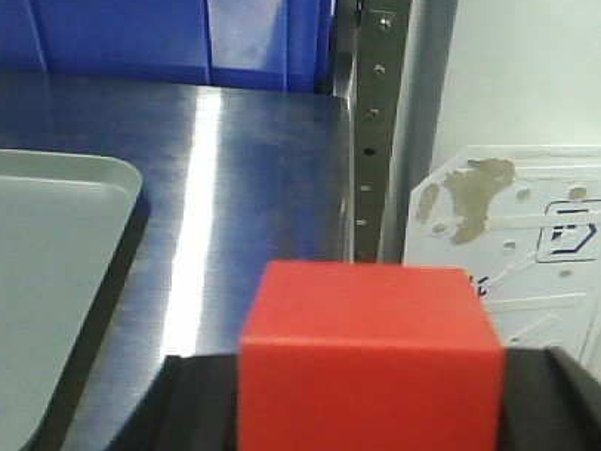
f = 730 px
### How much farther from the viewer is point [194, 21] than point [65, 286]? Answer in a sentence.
The distance from the camera to point [194, 21] exceeds that to point [65, 286] by 17.1 centimeters.

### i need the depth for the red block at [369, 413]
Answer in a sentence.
From the viewpoint of this photo, the red block at [369, 413] is 8.9 centimeters away.

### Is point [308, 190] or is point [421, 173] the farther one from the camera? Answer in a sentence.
Of point [308, 190] and point [421, 173], the one with the larger depth is point [421, 173].

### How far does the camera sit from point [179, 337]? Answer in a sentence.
The depth of point [179, 337] is 37.8 centimeters.

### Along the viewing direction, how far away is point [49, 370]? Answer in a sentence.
The distance from the camera to point [49, 370] is 35.5 centimeters.

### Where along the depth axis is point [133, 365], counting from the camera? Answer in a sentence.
In camera coordinates, point [133, 365] has a depth of 36.3 centimeters.

